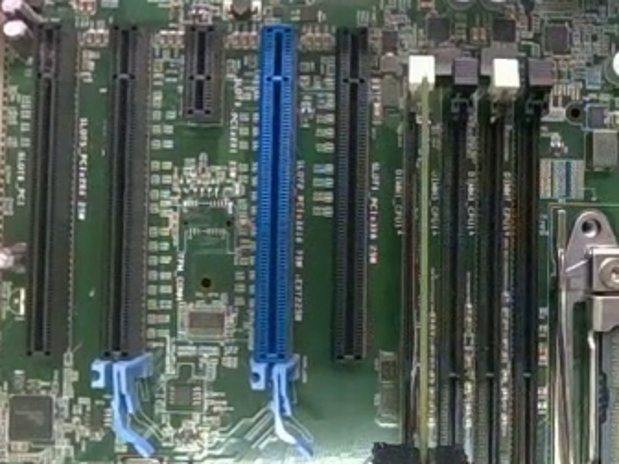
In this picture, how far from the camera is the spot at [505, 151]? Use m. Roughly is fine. around 0.20m
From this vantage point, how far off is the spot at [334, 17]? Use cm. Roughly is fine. around 20cm
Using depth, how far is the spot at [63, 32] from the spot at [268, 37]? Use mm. around 56mm
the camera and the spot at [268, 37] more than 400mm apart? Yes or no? no
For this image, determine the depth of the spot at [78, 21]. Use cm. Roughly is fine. around 21cm
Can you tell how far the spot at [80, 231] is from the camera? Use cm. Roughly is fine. around 21cm
